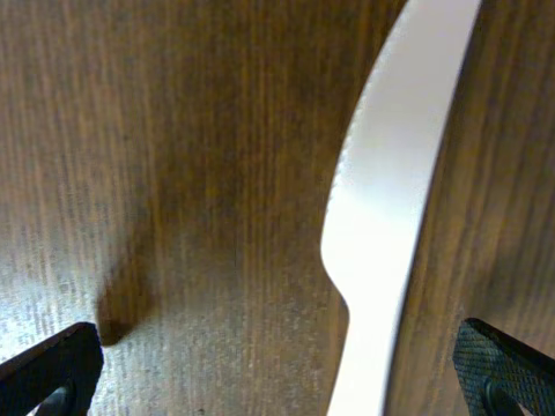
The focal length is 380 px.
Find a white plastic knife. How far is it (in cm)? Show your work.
Pixel: (397, 127)
Endpoints: (330, 190), (423, 212)
Apparent size = sqrt((423 - 330)^2 + (212 - 190)^2) = 96 px
True size: about 2.4 cm
Depth = focal length * true size / apparent size = 380 * 2.4 / 96 = 9.5 cm
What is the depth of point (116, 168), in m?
0.087
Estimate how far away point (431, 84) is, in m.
0.084
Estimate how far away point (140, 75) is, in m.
0.081
